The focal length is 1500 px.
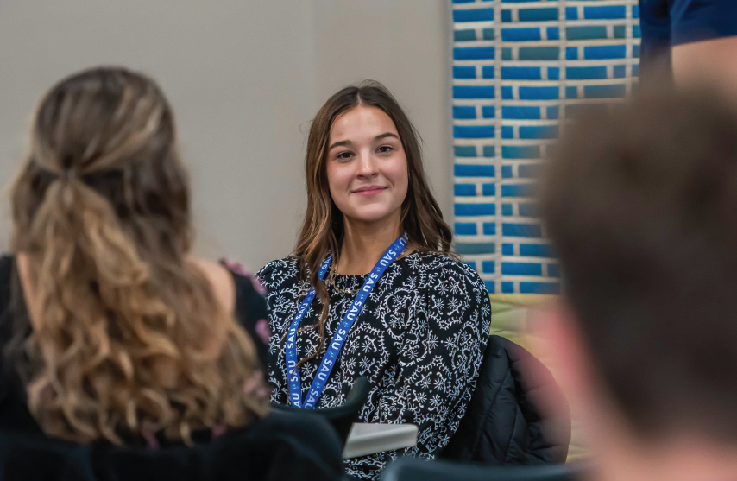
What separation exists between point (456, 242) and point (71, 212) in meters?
5.69

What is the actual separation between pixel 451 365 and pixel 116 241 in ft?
7.73

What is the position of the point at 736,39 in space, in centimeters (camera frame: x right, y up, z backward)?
(49, 27, -200)

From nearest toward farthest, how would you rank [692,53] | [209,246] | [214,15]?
[692,53] → [209,246] → [214,15]

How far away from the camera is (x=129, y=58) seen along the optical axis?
569 cm

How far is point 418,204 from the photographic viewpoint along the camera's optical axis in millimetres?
5172

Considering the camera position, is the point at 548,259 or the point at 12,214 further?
the point at 12,214

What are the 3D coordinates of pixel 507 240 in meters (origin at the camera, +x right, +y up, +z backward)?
(0.71, 0.00, -7.67)

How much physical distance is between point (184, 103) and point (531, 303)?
75.1 inches

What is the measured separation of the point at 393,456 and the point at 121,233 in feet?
7.30

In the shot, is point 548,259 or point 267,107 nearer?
point 548,259

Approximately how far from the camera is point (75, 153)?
2.17 metres

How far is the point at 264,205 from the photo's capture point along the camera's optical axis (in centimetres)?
747

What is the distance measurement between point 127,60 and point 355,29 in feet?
8.95

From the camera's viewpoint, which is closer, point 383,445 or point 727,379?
point 727,379

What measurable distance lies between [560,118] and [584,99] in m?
0.03

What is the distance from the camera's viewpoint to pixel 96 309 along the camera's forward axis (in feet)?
7.09

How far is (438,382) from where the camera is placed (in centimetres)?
432

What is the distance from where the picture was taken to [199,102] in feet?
21.2

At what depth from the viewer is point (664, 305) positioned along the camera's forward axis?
1.05 meters

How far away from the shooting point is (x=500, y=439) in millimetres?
4215

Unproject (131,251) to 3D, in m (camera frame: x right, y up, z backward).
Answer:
(-0.34, -0.02, -2.14)

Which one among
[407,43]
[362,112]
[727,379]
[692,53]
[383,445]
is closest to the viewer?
[727,379]
